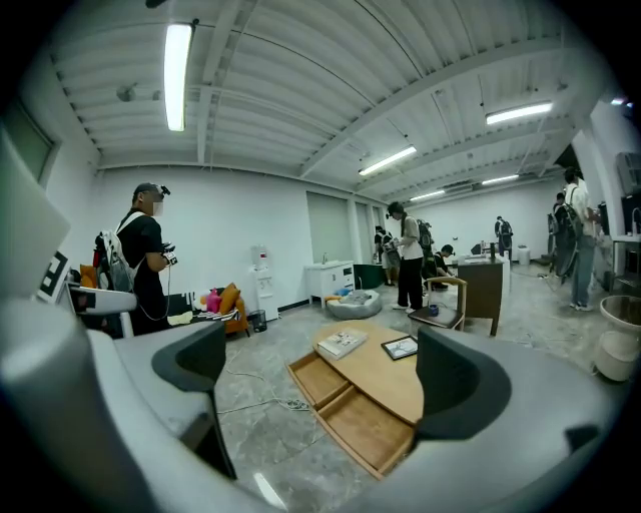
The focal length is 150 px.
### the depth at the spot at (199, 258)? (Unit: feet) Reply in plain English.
Measured from the camera, the spot at (199, 258) is 6.5 feet away.

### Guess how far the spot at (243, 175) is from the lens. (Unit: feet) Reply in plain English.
The depth of the spot at (243, 175) is 8.1 feet.

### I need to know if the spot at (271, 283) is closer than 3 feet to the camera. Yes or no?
no

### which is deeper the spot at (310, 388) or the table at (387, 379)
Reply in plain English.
Of the spot at (310, 388) and the table at (387, 379), the one farther from the camera is the spot at (310, 388).

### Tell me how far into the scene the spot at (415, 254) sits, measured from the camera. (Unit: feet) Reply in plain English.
The camera depth at the spot at (415, 254) is 5.9 feet.

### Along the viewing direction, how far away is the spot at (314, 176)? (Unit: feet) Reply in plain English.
The spot at (314, 176) lies at roughly 10.6 feet from the camera.

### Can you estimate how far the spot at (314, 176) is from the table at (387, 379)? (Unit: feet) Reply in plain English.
Measured in 3D, the distance from the table at (387, 379) to the spot at (314, 176) is 11.7 feet.

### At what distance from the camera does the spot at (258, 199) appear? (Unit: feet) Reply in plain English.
The distance from the camera to the spot at (258, 199) comes out to 8.6 feet.

